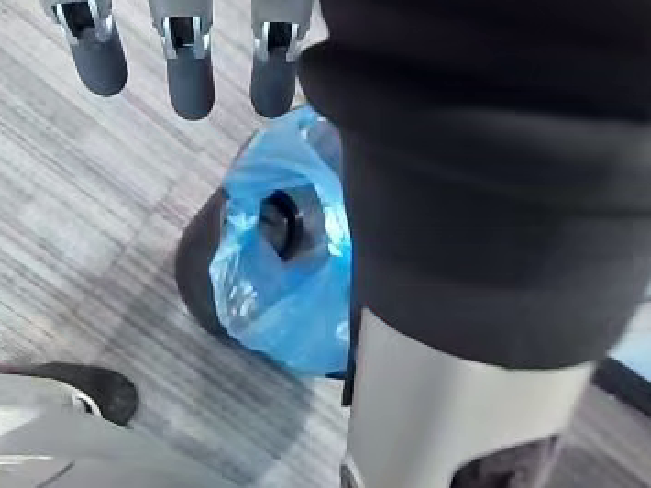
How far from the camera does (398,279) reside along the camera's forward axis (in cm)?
6.5

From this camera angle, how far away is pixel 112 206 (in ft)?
1.83

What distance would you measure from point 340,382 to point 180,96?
0.51 metres

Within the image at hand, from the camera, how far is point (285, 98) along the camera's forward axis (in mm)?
168

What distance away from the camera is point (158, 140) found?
578mm

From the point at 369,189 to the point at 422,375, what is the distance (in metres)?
0.03

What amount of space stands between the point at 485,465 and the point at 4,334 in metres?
0.54

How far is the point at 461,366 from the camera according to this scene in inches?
2.67

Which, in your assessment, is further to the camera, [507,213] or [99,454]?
[99,454]

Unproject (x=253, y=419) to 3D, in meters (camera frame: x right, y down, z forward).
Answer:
(-0.077, 0.182, 0.602)

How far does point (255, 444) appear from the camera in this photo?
0.60 metres

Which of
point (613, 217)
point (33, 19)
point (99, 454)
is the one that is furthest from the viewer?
point (33, 19)

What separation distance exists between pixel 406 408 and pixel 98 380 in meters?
0.53

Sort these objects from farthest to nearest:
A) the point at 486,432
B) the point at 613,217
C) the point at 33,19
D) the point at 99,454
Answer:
the point at 33,19 > the point at 99,454 > the point at 486,432 > the point at 613,217

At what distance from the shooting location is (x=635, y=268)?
0.06 m

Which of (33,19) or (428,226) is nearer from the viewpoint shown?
(428,226)

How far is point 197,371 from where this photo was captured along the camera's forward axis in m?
0.58

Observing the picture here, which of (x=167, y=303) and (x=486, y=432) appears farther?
(x=167, y=303)

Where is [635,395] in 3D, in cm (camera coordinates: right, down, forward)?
(41.8, 20.1, 80.5)

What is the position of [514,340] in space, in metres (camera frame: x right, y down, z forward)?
(0.021, 0.011, 0.065)

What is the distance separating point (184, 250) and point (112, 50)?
419mm

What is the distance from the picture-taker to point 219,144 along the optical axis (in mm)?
603

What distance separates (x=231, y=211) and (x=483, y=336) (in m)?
0.35
